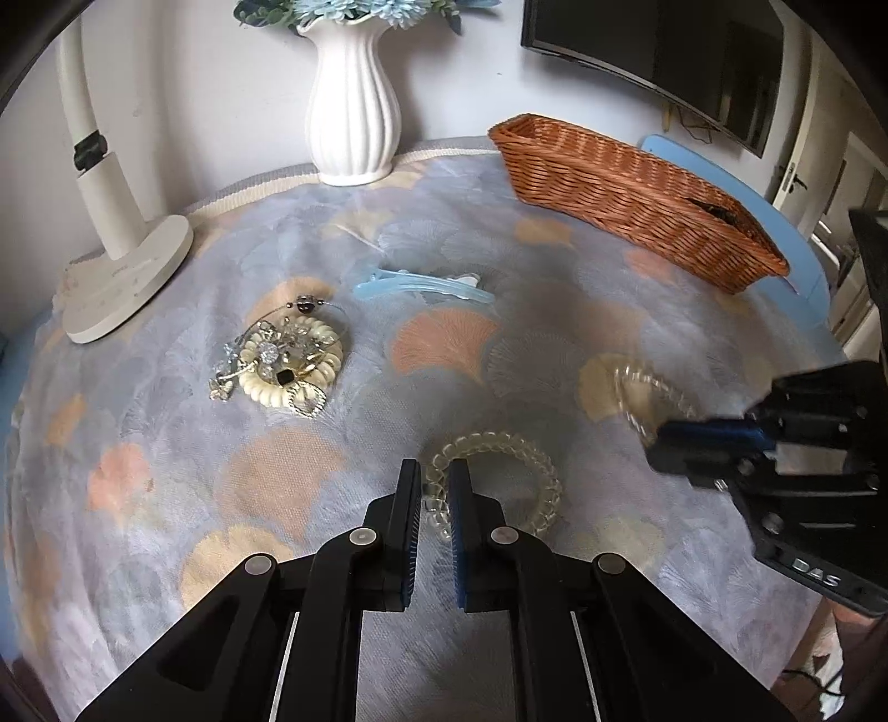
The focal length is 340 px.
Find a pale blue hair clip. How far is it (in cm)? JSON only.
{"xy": [422, 286], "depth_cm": 18.5}
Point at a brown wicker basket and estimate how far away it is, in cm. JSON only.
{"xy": [639, 189], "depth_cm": 18.7}
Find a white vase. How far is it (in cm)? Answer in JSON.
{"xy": [353, 111], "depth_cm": 21.4}
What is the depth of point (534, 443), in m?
0.139
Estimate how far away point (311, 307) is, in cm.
17.8
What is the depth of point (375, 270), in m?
0.203
